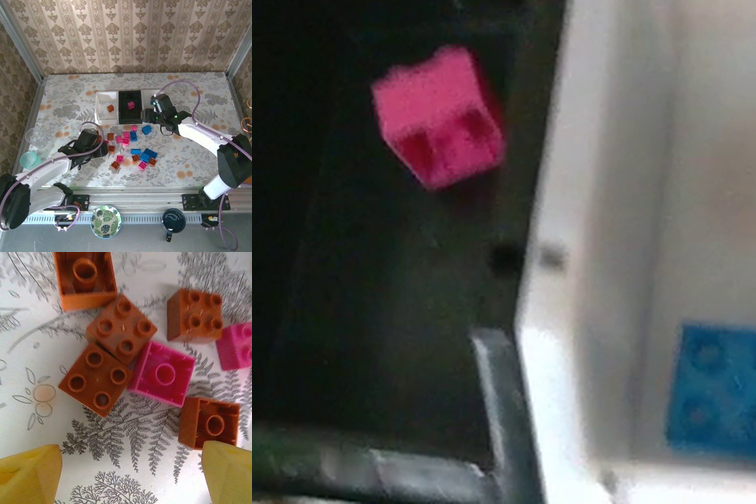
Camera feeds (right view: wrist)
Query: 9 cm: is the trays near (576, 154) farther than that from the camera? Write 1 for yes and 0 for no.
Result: 1
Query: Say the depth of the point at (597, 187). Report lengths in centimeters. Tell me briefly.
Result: It's 17.4 cm away.
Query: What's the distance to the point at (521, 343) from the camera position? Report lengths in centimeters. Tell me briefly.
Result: 16.2 cm, roughly.
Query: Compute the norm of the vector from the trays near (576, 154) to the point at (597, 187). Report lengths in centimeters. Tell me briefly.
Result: 0.8 cm or so.
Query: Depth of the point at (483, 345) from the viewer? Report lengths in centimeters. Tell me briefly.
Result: I'd say 16.6 cm.
